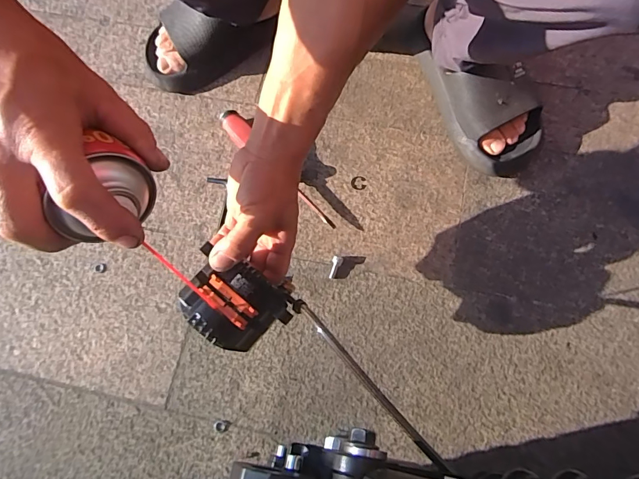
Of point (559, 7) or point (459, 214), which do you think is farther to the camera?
point (459, 214)

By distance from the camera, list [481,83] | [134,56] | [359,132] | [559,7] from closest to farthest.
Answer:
[559,7], [481,83], [359,132], [134,56]

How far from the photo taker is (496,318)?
46.8 cm

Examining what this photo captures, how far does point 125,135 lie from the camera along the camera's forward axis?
0.261 meters

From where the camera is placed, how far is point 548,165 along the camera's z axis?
1.668ft

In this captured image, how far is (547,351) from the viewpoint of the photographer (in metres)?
0.453

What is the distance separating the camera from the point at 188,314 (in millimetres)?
345

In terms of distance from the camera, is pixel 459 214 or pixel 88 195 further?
pixel 459 214

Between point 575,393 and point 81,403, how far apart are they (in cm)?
56.3

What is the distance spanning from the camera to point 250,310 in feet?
1.123

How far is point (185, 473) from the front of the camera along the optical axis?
451 mm

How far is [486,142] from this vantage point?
1.646 ft

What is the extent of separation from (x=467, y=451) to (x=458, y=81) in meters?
0.433

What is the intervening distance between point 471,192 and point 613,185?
0.178 metres

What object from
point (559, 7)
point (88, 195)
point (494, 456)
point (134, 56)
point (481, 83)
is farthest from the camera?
point (134, 56)

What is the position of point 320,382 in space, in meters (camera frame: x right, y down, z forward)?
(0.003, 0.165, 0.465)

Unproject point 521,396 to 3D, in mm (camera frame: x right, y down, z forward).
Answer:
(228, 177, 444)

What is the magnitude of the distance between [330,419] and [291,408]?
4.6cm

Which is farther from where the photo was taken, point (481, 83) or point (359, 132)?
point (359, 132)

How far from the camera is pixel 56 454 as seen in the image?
0.463m

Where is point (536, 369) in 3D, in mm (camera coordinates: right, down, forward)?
(249, 149, 449)

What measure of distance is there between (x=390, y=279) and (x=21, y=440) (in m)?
0.456

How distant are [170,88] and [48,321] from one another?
13.33 inches
